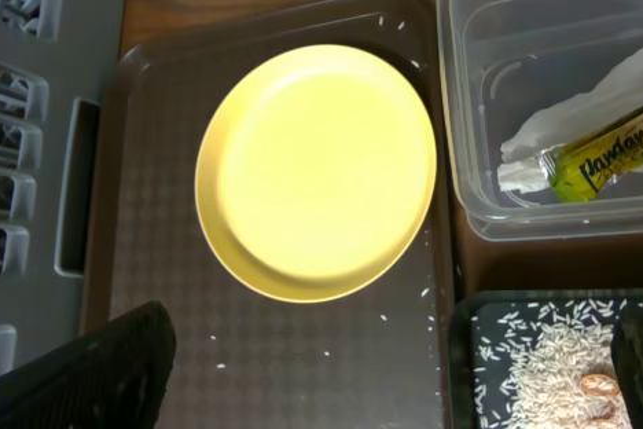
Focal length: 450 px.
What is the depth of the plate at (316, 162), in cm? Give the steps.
Actual size ≈ 18.7 cm
Opposite edges: (316, 46), (316, 301)
Size in the image = 301 − 46 = 255 px
Distance from the camera = focal length × actual size / size in the image = 450 × 18.7 / 255 = 33.0 cm
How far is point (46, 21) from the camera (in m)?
0.361
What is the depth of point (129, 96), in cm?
39.9
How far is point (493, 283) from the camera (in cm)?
28.6
